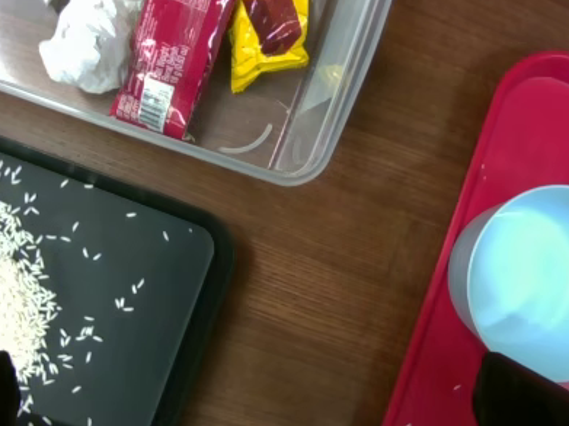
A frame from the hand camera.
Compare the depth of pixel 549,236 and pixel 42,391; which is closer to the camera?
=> pixel 42,391
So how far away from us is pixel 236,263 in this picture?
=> around 31 cm
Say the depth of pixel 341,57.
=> around 25 cm
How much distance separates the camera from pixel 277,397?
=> around 31 cm
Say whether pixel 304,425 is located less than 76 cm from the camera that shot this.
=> yes
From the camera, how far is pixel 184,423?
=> around 30 cm
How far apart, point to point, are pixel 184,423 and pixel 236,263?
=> around 11 cm
